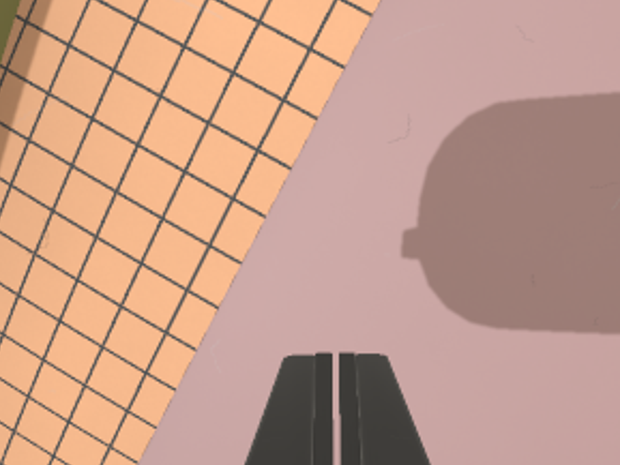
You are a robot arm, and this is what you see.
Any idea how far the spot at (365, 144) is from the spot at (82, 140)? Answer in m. 0.054m
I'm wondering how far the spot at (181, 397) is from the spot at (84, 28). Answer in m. 0.075m
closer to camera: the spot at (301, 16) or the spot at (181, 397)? the spot at (301, 16)
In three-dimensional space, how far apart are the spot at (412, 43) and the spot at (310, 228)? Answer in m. 0.038m
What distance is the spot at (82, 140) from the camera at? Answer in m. 0.166m
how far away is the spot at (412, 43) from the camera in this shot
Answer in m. 0.151m
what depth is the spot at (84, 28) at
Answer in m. 0.161m
